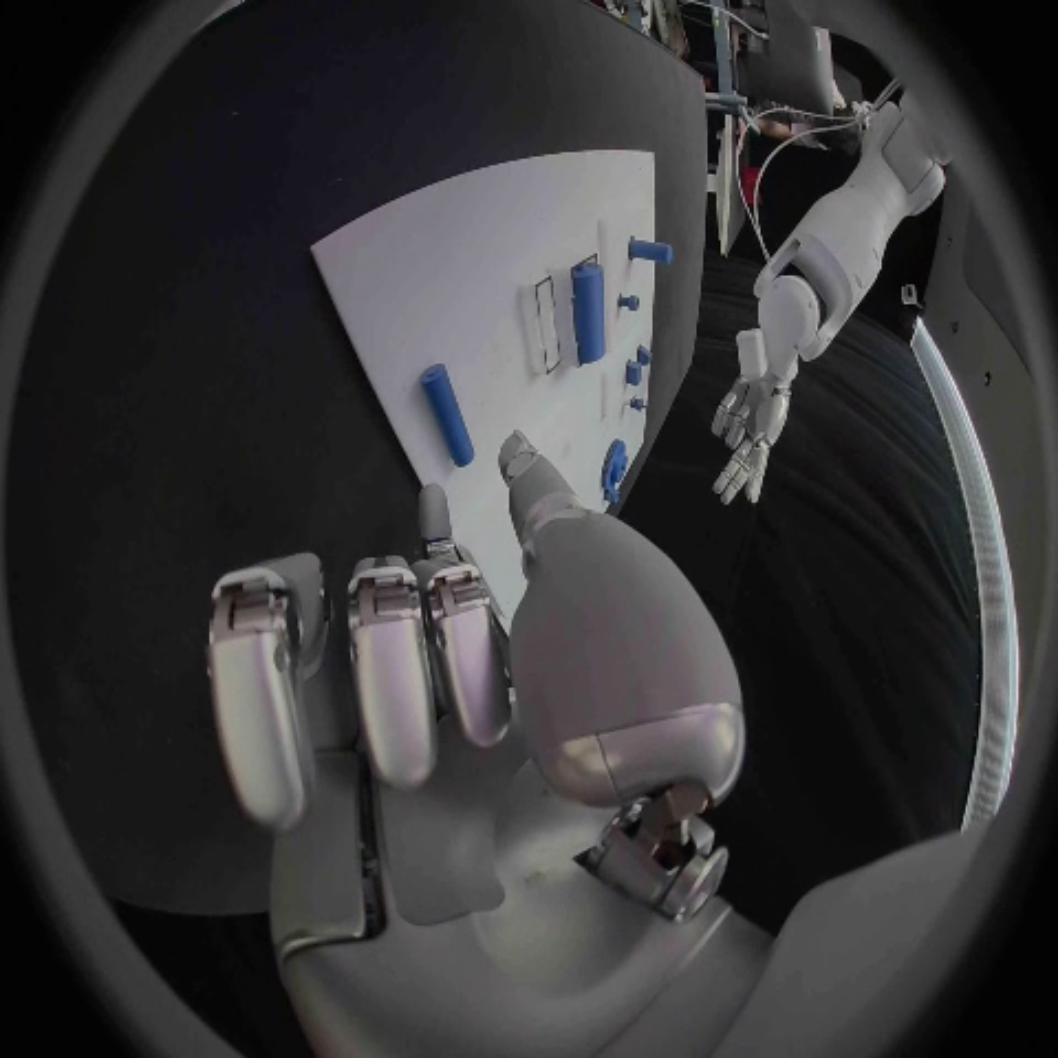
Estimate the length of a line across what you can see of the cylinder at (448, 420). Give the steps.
True size ≈ 5.1 cm
Endpoints: (430, 369), (465, 466)
Size in pixels = √((465 − 430)² + (466 − 369)²) = 103 px
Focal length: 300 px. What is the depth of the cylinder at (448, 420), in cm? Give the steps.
Depth = focal length × true size ÷ size in pixels = 300 × 5.1 ÷ 103 = 14.9 cm
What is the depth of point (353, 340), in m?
0.109
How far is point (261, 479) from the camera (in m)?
0.099
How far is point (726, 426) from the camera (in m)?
0.382
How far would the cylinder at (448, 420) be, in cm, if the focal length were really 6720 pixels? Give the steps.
Depth = focal length × true size ÷ size in pixels = 6720 × 5.1 ÷ 103 = 332.7 cm
